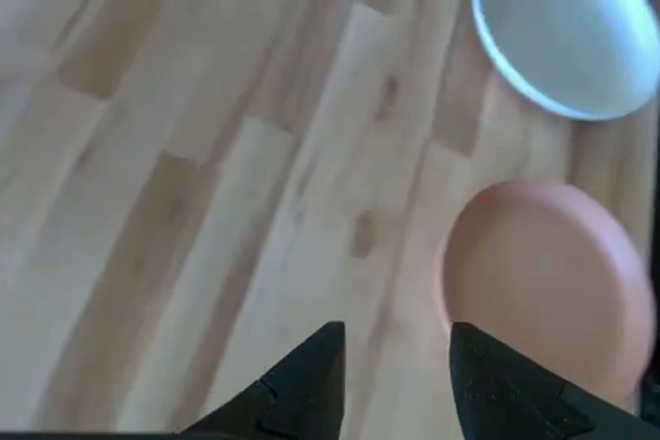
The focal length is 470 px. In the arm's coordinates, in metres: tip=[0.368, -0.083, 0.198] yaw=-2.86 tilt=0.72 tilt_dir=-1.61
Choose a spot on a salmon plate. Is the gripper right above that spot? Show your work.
Salmon plate: pixel (548, 283)
Spot straight below the gripper: (291, 391)
Gap right in the picture: about 0.202 m
Gap up in the picture: about 0.087 m
Picture right, in the arm's axes = (cos(yaw), sin(yaw)) = (cos(-2.86), sin(-2.86)) = (-0.961, -0.278)
Picture up, in the arm's axes = (-sin(yaw), cos(yaw)) = (0.278, -0.961)
Move = gap right * picture right + gap up * picture up = 0.202 * (-0.961, -0.278) + 0.087 * (0.278, -0.961) = (-0.170, -0.140) m
Target = tip + move = (0.368, -0.083) + (-0.170, -0.140) = (0.198, -0.223) m
Distance to move = sqrt((-0.170)^2 + (-0.140)^2) = 0.220 m
Lined up (within 0.02 m)? 0.220 >= 0.02, so no
